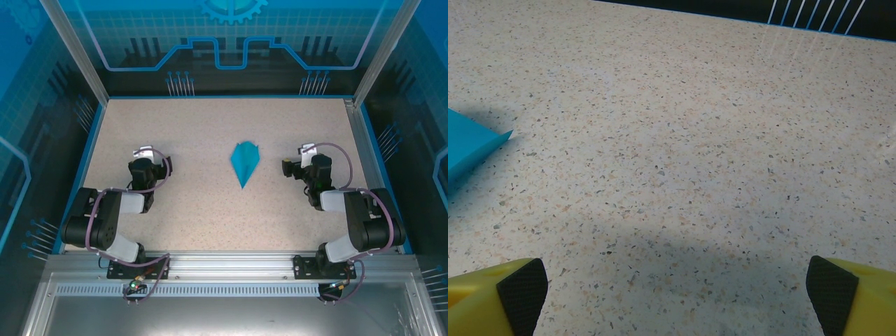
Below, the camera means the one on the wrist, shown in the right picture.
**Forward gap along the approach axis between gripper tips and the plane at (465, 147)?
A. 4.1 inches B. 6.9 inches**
A. 4.1 inches

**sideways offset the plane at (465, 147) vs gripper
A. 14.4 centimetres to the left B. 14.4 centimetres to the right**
A. 14.4 centimetres to the left

